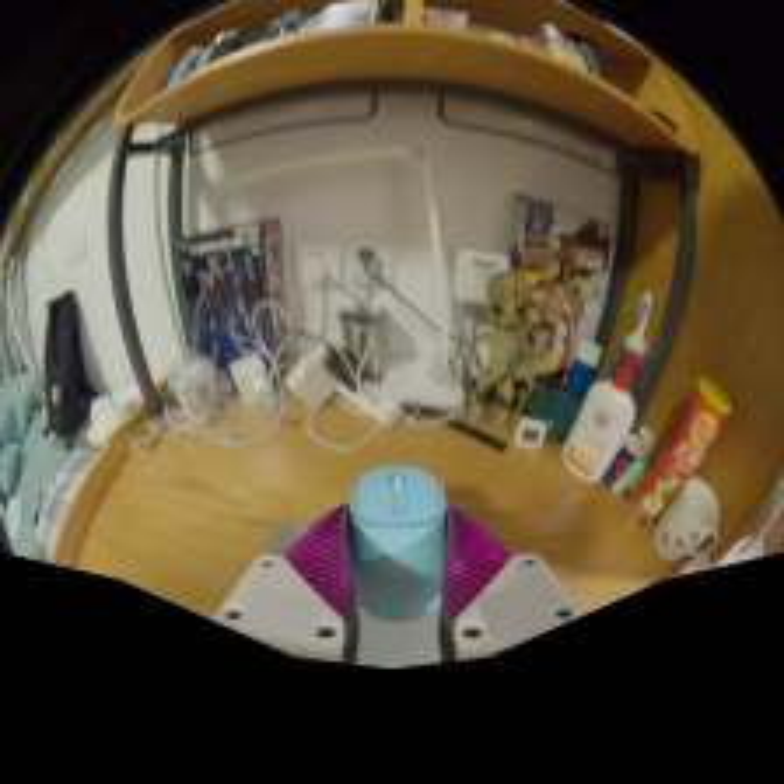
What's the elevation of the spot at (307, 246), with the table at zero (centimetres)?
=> 24.6
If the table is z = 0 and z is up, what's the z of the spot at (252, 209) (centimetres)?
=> 33.1
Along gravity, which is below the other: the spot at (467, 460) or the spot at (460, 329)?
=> spot at (467, 460)
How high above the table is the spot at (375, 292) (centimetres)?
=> 15.7
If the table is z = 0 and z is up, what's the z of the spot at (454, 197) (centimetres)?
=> 34.2
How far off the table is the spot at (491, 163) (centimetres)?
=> 41.8
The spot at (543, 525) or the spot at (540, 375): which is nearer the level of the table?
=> spot at (543, 525)
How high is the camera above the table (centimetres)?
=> 31.4
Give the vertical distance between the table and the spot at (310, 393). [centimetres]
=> 3.7
